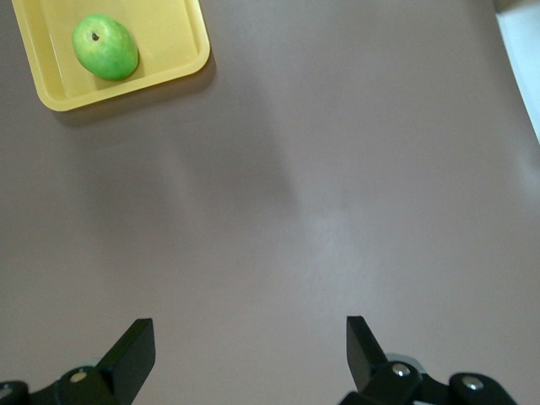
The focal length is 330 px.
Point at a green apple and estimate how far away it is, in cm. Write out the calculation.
Pixel: (105, 50)
Endpoints: (86, 67), (125, 28)
Size in pixels = sqrt((125 - 86)^2 + (67 - 28)^2) = 55 px
Actual size: about 7.6 cm
Distance from the camera = focal length * actual size / size in pixels = 330 * 7.6 / 55 = 45.6 cm
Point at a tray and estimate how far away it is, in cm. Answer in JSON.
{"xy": [167, 29], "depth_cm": 48.8}
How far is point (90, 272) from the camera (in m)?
0.504
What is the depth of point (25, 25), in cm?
47.2
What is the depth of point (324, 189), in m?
0.478
